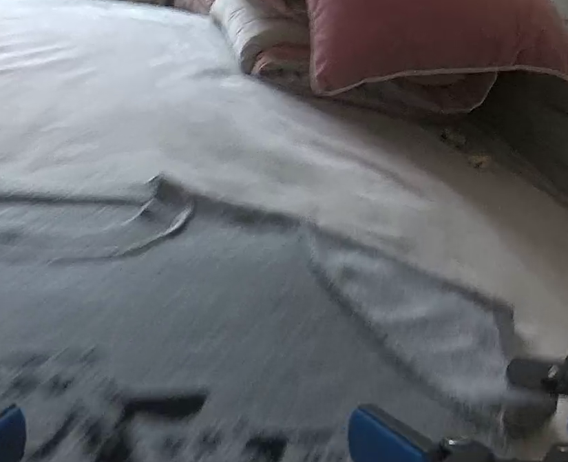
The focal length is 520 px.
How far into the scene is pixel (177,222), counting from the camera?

12.9 inches.

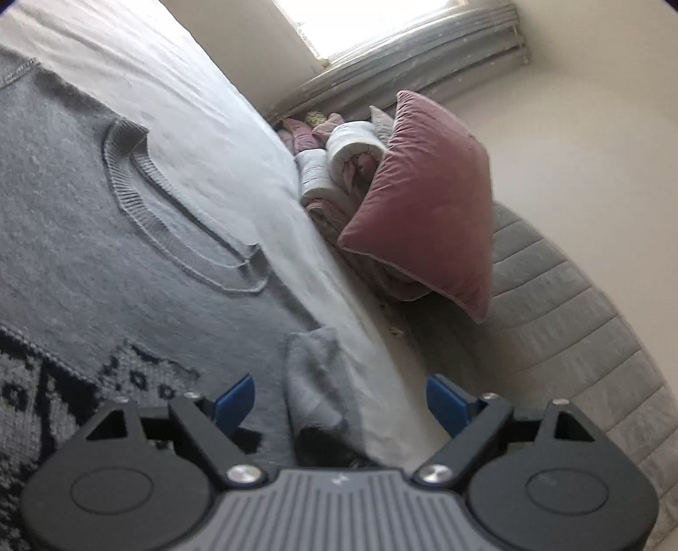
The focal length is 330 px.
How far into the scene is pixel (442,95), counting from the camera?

82.2 inches.

